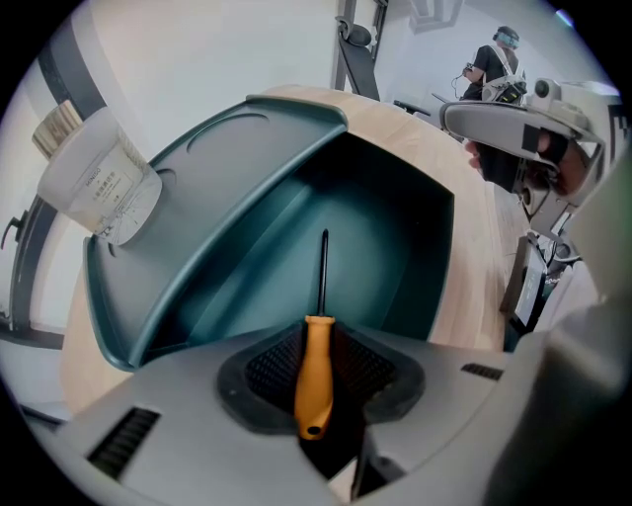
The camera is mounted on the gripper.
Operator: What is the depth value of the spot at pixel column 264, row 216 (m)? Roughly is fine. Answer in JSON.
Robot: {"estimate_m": 0.12}
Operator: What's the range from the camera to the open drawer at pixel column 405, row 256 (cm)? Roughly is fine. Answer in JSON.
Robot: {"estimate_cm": 13}
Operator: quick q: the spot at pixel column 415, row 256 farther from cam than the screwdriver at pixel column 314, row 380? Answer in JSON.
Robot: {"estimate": true}
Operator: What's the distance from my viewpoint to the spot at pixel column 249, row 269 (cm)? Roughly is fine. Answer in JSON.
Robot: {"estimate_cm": 12}
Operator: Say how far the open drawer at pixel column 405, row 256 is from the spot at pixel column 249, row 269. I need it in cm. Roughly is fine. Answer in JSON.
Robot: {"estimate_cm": 15}
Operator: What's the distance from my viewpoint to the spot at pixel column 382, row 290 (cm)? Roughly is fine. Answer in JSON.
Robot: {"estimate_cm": 12}
